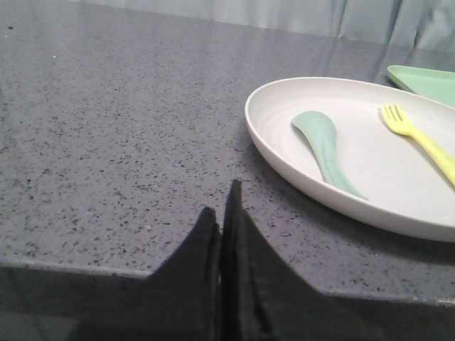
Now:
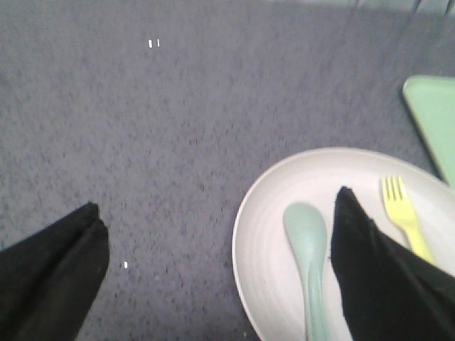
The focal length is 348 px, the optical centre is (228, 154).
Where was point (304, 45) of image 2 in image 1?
[296, 51]
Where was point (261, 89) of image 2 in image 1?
[261, 65]
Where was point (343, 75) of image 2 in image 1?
[333, 65]
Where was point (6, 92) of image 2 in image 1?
[24, 45]
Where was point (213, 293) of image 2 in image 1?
[225, 161]
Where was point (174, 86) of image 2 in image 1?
[181, 56]
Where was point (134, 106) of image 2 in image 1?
[144, 62]
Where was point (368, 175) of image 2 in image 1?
[368, 103]
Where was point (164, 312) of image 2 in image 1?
[174, 166]
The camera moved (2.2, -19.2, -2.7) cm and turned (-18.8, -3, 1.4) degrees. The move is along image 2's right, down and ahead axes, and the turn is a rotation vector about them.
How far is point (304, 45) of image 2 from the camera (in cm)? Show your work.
Same point in image 1: (296, 51)
Lens distortion: small
With the camera's turn undone = (296, 51) rotated by (18.8, 3, -1.4) degrees = (325, -97)
Shift in y = -97 − 45 = -142 px
Pixels from centre = -97 − 154 = -251 px
Depth = (focal length × move down − pixels from centre × move ahead) / shift = (348 × (-19.2) − (-251) × (-2.7)) / (-142) = (-6681.6 − 677.7) / (-142) = -7359.3 / (-142) = 51.8 cm
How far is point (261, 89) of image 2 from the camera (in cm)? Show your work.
Same point in image 1: (261, 65)
Lens distortion: small
With the camera's turn undone = (261, 65) rotated by (18.8, 3, -1.4) degrees = (282, -76)
Shift in y = -76 − 89 = -165 px
Pixels from centre = -76 − 154 = -230 px
Depth = (focal length × move down − pixels from centre × move ahead) / shift = (348 × (-19.2) − (-230) × (-2.7)) / (-165) = (-6681.6 − 621) / (-165) = -7302.6 / (-165) = 44.3 cm
